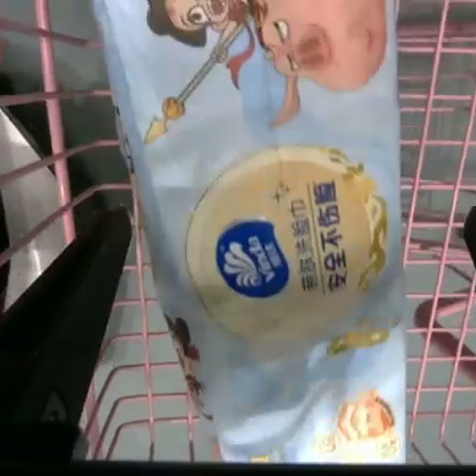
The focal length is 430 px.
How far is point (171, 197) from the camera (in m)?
0.118
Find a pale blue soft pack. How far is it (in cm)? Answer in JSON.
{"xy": [255, 79], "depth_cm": 11.2}
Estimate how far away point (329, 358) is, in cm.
14.1
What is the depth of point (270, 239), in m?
0.122
